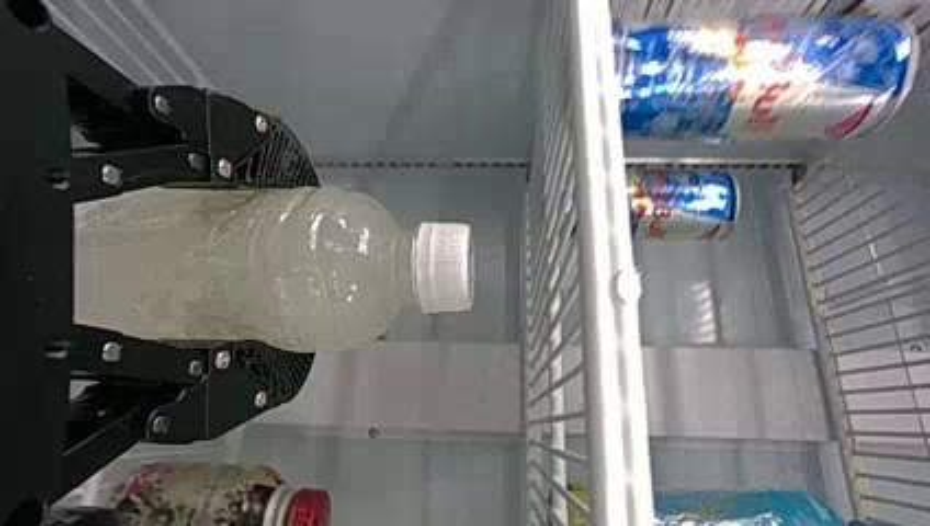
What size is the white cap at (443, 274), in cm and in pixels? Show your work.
Physical size ≈ 2.8 cm
Edges: (443, 224), (443, 310)
Size in pixels = 310 - 224 = 86 px
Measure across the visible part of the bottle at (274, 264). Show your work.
Physical size ≈ 4.8 cm
Edges: (274, 191), (274, 345)
Size in pixels = 345 - 191 = 154 px
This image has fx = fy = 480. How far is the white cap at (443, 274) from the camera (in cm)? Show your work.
Distance from the camera = focal length × physical size / size in pixels = 480 × 2.8 / 86 = 15.6 cm
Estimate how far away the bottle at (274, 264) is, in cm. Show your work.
Distance from the camera = focal length × physical size / size in pixels = 480 × 4.8 / 154 = 15.0 cm
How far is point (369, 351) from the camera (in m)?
0.48
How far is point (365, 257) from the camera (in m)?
0.15
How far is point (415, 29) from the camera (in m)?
0.35
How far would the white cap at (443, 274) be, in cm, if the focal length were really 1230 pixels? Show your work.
Distance from the camera = focal length × physical size / size in pixels = 1230 × 2.8 / 86 = 40.0 cm
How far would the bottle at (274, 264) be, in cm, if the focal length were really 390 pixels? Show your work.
Distance from the camera = focal length × physical size / size in pixels = 390 × 4.8 / 154 = 12.2 cm
